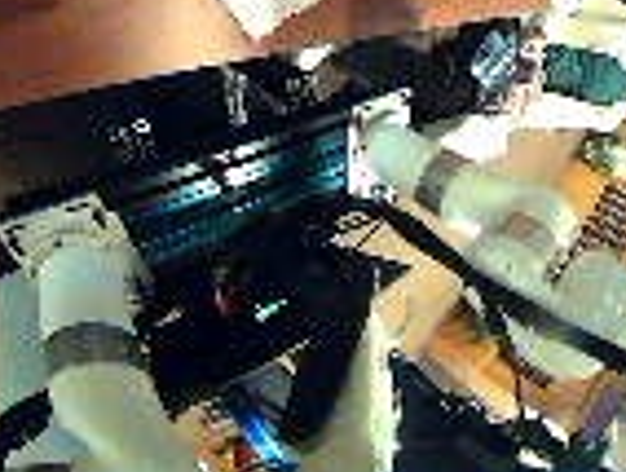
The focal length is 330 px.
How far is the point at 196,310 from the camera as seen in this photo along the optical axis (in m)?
0.54

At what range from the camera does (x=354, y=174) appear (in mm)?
529

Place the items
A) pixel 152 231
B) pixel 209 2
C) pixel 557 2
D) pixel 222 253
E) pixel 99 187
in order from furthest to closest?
pixel 557 2, pixel 222 253, pixel 152 231, pixel 99 187, pixel 209 2

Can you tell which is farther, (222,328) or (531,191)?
(222,328)

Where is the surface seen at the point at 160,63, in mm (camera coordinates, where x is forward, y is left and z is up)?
(235, 129, 128)

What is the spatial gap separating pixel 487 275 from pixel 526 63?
0.86 metres

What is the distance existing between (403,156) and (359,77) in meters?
0.67

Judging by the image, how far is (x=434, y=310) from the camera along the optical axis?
13.336 feet

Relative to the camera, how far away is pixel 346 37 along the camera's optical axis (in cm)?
31.1

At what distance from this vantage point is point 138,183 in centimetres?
35.0

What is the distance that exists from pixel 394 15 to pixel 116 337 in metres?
0.45

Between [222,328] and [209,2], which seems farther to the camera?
[222,328]

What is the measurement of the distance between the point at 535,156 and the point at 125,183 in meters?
4.31

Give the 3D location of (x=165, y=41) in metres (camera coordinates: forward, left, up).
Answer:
(0.224, 0.124, 0.142)

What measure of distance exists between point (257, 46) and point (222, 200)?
21.6 cm

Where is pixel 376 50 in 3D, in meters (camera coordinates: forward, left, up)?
(0.980, -0.215, 0.599)

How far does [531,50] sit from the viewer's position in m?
0.77

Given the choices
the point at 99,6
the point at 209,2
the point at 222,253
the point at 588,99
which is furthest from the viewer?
the point at 588,99

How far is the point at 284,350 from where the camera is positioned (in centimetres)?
40.7

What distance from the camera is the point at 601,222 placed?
176.46 inches

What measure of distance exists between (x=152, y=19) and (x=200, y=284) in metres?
0.38

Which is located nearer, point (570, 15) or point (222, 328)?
point (222, 328)

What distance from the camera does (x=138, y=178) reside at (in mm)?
350
